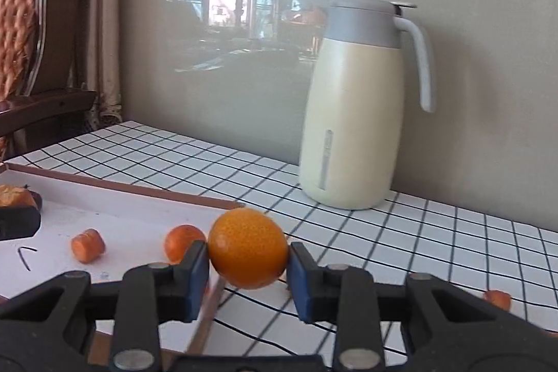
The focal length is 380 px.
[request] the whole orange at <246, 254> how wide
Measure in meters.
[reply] ~0.032 meters
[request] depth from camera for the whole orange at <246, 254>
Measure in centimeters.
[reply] ~13.3 centimeters
